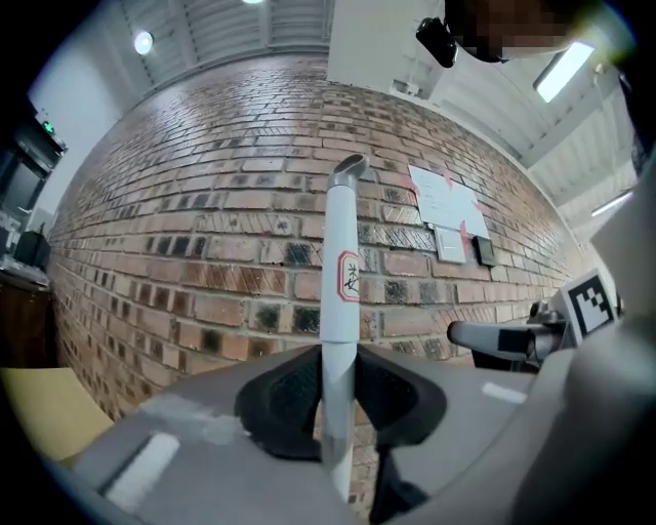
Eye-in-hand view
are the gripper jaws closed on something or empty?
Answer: They're closed around a white stick with a grey tip.
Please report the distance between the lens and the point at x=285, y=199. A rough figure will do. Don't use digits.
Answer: Thirty-two centimetres.
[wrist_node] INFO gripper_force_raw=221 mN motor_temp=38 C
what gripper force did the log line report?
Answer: 221 mN
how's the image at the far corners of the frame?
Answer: Dark, with fisheye vignetting
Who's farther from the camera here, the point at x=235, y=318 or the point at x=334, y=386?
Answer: The point at x=235, y=318.
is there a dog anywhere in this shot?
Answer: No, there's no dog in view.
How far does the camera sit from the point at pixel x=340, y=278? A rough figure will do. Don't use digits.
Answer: Ten centimetres.
